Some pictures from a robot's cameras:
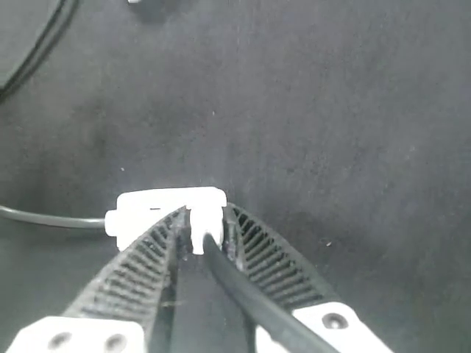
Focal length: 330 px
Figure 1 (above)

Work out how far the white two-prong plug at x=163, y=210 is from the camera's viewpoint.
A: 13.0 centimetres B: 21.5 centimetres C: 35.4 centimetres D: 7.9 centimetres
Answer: A
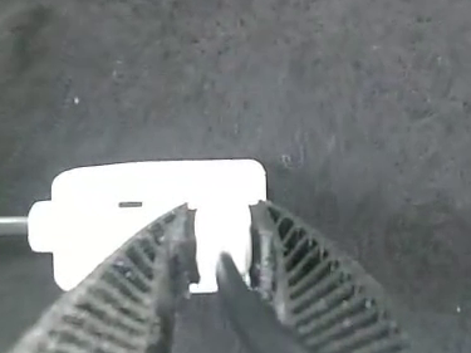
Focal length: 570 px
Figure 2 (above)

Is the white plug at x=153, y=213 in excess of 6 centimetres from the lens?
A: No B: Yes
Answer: B
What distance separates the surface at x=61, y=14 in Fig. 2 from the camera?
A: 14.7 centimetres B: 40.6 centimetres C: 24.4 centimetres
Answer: A
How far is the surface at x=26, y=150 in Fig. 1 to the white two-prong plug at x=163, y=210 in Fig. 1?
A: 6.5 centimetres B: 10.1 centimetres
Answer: B
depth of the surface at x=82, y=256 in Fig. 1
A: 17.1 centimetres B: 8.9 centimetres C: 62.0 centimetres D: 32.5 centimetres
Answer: A
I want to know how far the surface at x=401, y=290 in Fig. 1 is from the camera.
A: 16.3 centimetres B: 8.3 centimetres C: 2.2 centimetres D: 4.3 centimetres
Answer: A
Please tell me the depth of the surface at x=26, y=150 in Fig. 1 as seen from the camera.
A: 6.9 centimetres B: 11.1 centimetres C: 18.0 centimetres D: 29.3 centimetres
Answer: C
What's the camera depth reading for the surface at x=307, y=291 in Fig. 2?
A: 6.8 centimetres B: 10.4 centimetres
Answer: B
